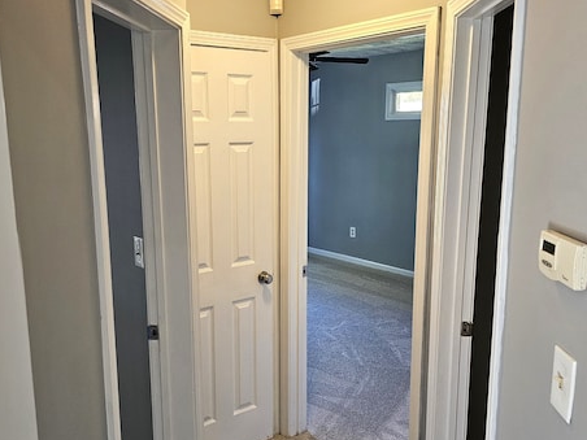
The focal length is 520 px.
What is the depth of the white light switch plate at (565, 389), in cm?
93.5
